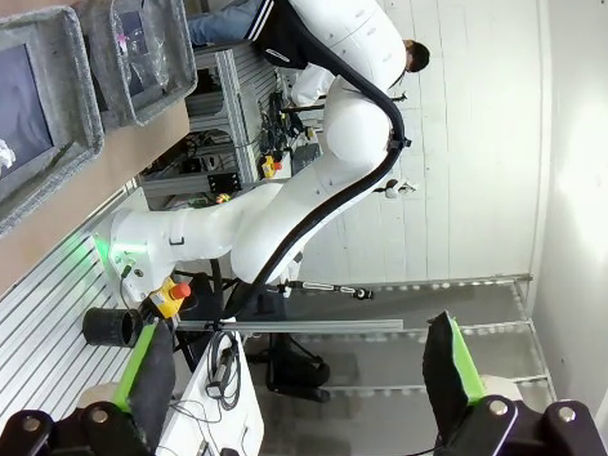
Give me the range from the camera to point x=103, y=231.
Point x=103, y=231 has a depth from the camera of 94.9 cm.

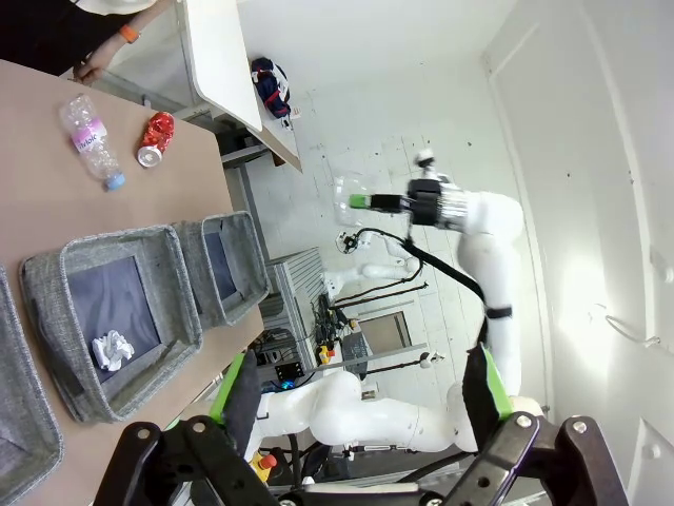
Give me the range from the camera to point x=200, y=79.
Point x=200, y=79 has a depth from the camera of 100.5 cm.

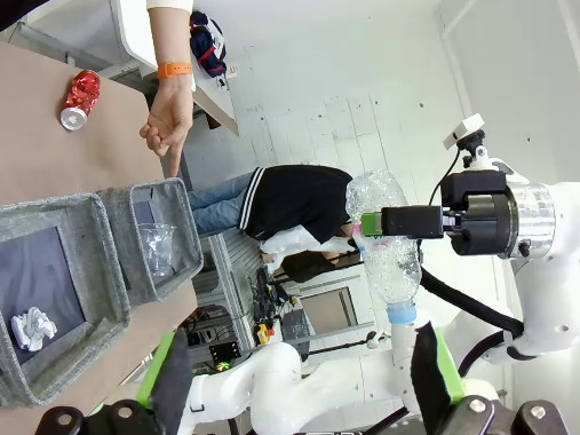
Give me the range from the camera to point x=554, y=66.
Point x=554, y=66 has a depth from the camera of 191.7 cm.

